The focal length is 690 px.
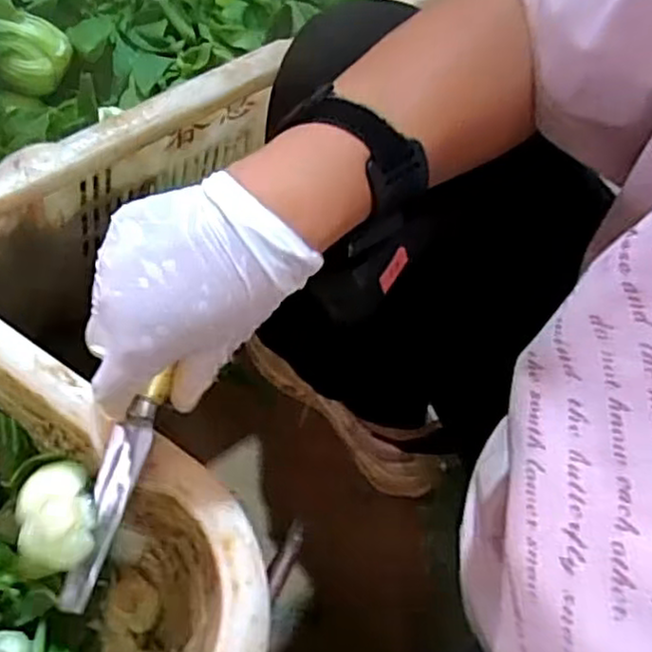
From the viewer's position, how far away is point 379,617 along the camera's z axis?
0.71 m

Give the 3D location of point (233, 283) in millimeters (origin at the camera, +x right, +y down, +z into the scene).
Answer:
(-40, -18, 283)

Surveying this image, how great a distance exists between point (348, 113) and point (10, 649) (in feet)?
1.39

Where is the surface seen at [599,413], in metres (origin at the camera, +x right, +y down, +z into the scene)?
(0.094, 0.028, 0.301)

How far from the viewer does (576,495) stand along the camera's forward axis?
0.30 meters

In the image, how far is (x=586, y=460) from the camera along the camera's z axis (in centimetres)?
30.1

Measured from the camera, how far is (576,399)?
31.0cm

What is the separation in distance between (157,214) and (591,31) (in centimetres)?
20.4

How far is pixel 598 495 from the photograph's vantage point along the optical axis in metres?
0.29

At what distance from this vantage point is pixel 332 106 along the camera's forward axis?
12.31 inches

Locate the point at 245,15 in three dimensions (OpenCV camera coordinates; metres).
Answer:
(-0.084, -0.319, 0.672)

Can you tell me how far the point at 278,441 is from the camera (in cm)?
74.4

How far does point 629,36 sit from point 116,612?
1.749 ft

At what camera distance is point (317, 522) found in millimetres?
731

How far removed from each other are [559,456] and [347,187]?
0.431 ft

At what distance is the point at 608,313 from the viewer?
299 millimetres

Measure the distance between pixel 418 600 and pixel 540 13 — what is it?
1.810 feet

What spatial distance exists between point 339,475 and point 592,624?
0.49 metres
